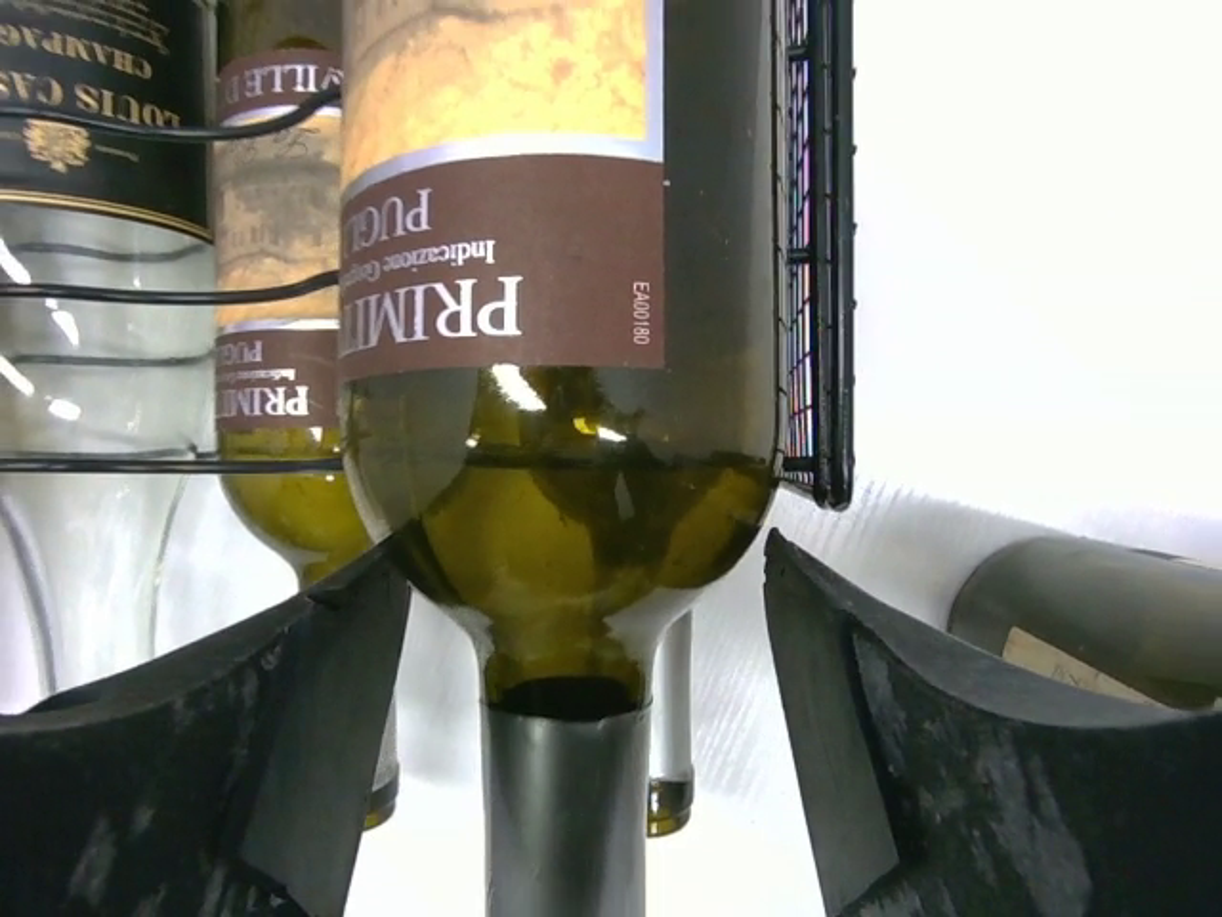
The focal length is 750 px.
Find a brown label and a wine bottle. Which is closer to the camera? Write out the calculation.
Brown label: pixel (273, 371), depth ≈ 19.8 cm
Wine bottle: pixel (1110, 619), depth ≈ 17.8 cm
Comparison: 17.8 < 19.8
Answer: wine bottle
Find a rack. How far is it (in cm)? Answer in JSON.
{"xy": [821, 29], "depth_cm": 12.2}
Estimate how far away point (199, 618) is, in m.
0.29
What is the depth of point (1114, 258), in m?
0.26
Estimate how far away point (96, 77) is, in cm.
21.1
